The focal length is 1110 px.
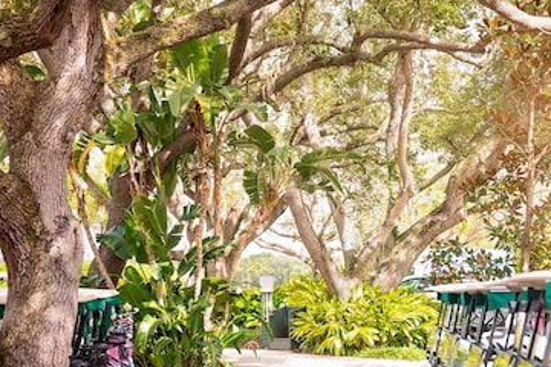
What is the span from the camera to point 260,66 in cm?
2557

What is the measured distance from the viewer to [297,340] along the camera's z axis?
86.3 ft

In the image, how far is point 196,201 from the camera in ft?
56.7

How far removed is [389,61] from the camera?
1010 inches

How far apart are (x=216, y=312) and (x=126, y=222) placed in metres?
2.27

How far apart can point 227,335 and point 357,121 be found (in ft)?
43.0

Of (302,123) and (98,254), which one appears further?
(302,123)

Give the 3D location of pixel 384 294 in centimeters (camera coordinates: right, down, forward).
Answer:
(247, 250, 2489)

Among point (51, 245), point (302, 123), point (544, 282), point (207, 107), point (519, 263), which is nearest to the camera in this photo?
point (544, 282)

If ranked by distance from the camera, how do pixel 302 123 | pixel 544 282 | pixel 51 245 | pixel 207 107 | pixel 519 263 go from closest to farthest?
pixel 544 282 → pixel 51 245 → pixel 207 107 → pixel 519 263 → pixel 302 123

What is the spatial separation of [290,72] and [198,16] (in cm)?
821

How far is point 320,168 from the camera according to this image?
1695cm

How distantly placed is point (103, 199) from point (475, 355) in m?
17.6

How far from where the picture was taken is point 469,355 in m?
9.20

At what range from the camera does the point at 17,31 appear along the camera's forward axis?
941cm

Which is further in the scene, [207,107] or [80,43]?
[207,107]

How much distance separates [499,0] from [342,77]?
1561cm

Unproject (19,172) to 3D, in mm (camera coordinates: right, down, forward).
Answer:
(-2420, -104, 10739)

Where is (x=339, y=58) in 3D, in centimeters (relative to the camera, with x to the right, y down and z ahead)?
(105, -206, 1844)

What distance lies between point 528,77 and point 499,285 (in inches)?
338

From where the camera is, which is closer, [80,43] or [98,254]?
[80,43]

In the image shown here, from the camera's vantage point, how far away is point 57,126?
429 inches

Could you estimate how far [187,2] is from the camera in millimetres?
22900
